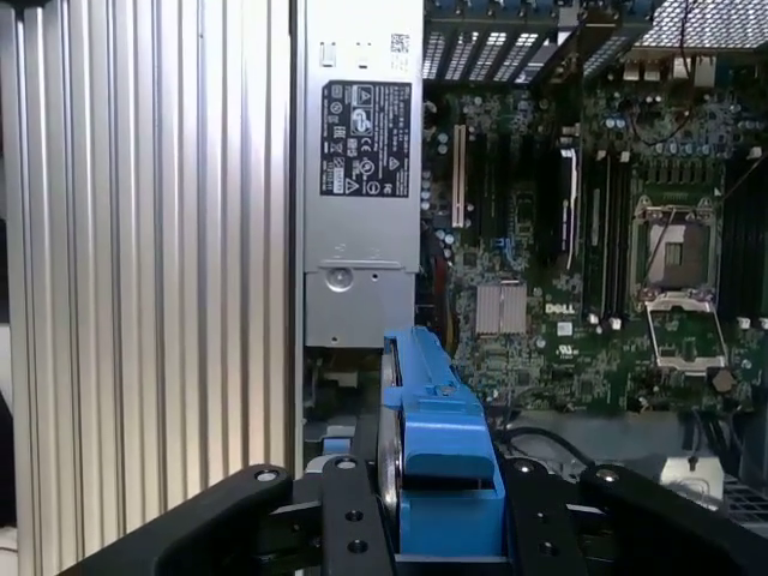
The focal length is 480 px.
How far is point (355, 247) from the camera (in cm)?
26.8
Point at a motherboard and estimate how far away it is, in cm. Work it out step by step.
Location: (604, 243)
Endpoints: (594, 84), (594, 411)
Size in pixels = 411 - 84 = 327 px
Physical size ≈ 28.6 cm
Depth = focal length · physical size / size in pixels = 480 · 28.6 / 327 = 42.0 cm
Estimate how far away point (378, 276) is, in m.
0.270
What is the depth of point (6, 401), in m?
0.539
